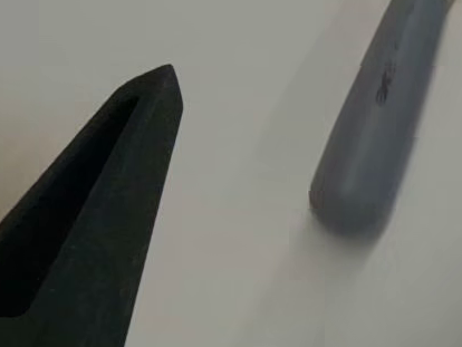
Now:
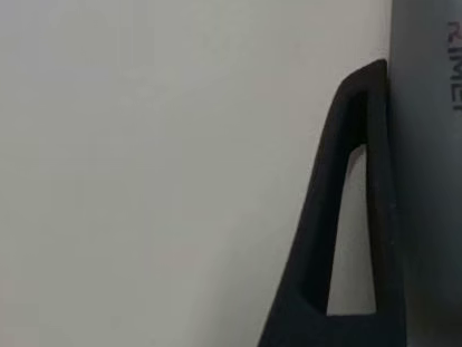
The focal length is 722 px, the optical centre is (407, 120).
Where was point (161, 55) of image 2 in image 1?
[196, 88]
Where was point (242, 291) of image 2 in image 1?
[225, 216]
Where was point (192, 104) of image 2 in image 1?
[210, 115]
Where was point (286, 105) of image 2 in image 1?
[261, 118]
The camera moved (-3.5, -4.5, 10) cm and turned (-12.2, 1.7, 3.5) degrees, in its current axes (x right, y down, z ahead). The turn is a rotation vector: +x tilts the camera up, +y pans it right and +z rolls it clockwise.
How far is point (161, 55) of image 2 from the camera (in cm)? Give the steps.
In image 1: (196, 88)
Lens distortion: small
With the camera's turn undone = (196, 88) rotated by (12.2, -1.7, -3.5) degrees = (159, -56)
Disparity in y = -56 − 55 = -111 px
Pixels from centre = -56 − 120 = -176 px
Depth = (focal length × move down − pixels from centre × move ahead) ÷ disparity = (722 × (-4.5) − (-176) × 10) ÷ (-111) = (-3249 − (-1760)) ÷ (-111) = -1489 ÷ (-111) = 13.4 cm
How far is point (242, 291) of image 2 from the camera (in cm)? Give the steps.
In image 1: (225, 216)
Lens distortion: small
With the camera's turn undone = (225, 216) rotated by (12.2, -1.7, -3.5) degrees = (205, 73)
Disparity in y = 73 − 291 = -218 px
Pixels from centre = 73 − 120 = -47 px
Depth = (focal length × move down − pixels from centre × move ahead) ÷ disparity = (722 × (-4.5) − (-47) × 10) ÷ (-218) = (-3249 − (-470)) ÷ (-218) = -2779 ÷ (-218) = 12.7 cm
